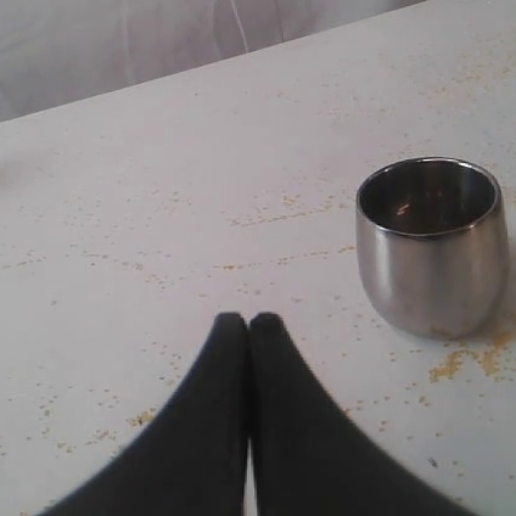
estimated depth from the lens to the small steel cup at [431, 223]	33 cm.
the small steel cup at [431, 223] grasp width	7 cm.
